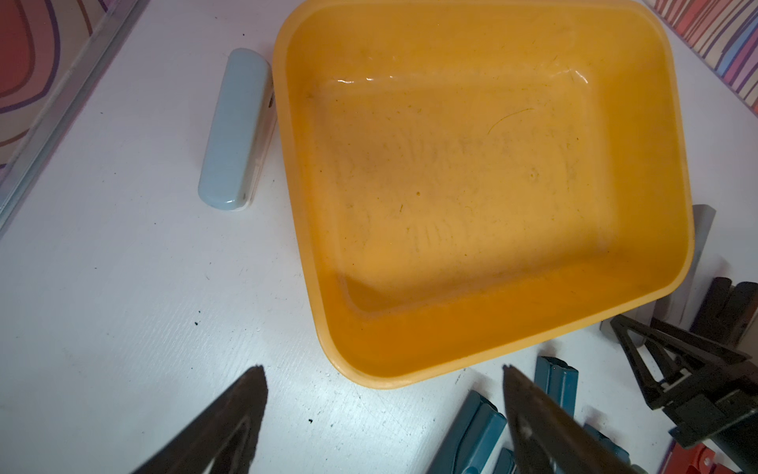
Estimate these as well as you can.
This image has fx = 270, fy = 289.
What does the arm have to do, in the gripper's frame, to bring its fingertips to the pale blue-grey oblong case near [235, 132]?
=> 3.9 in to the left, 2.5 in up and 5.1 in forward
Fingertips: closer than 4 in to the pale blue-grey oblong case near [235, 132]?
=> No
